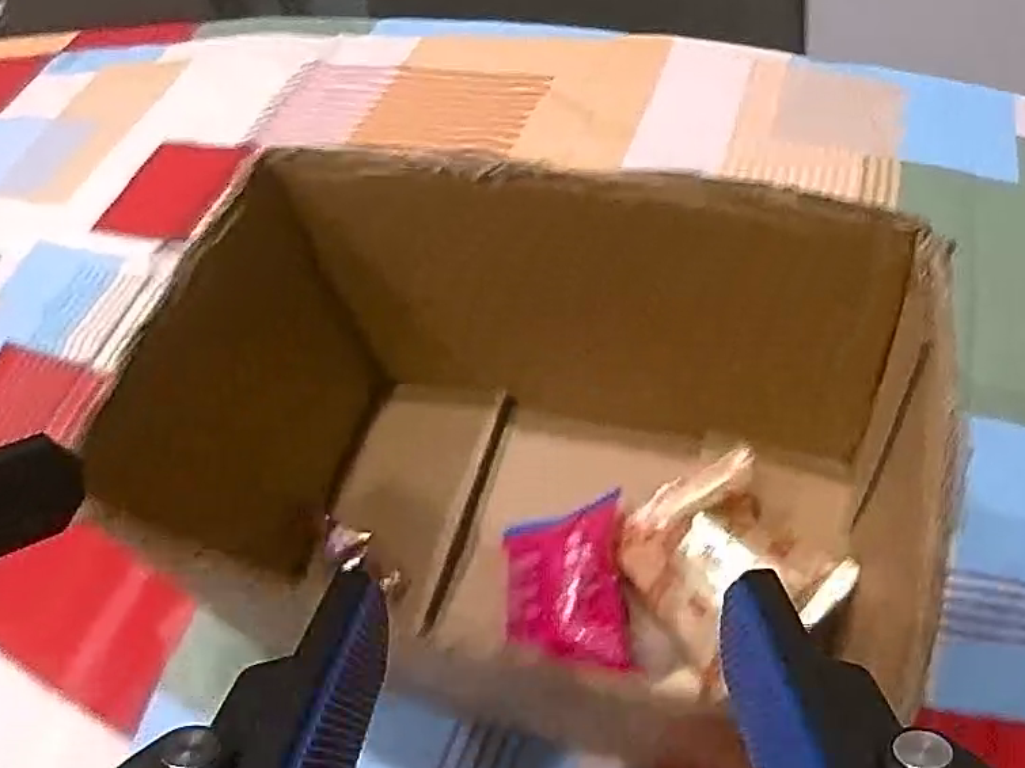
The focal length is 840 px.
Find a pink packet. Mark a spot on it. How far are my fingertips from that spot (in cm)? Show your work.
Where the fingertips would meet: pixel (561, 594), depth ≈ 12.9 cm
Pink packet: pixel (560, 594), depth ≈ 29.6 cm
Ahead = object depth - fingertip depth = 29.6 - 12.9 = 16.7 cm
Right of the fingertips ≈ 0.1 cm
Down from the fingertips ≈ 4.7 cm
Distance = sqrt(ahead^2 + right^2 + down^2) = sqrt(16.7^2 + 0.1^2 + 4.7^2) = 17.3 cm
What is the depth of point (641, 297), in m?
0.290
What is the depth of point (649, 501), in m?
0.345
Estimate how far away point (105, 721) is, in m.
0.319
